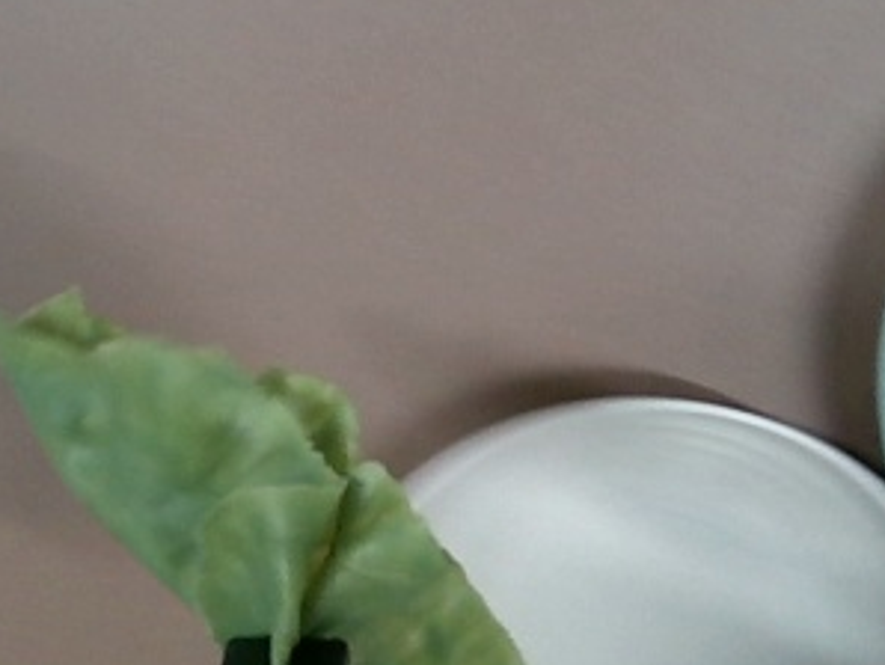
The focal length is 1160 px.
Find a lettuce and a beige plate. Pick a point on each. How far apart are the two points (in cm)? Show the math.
Lettuce: pixel (268, 541), depth ≈ 15.3 cm
Beige plate: pixel (705, 636), depth ≈ 36.0 cm
Offset across the image ≈ 14.1 cm
Depth offset = 36.0 − 15.3 = 20.7 cm
Total distance = √(offset across the image² + depth offset²) = √(14.1² + 20.7²) = 25.0 cm
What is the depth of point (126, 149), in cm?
35.5
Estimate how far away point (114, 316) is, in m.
0.367
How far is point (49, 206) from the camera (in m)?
0.362
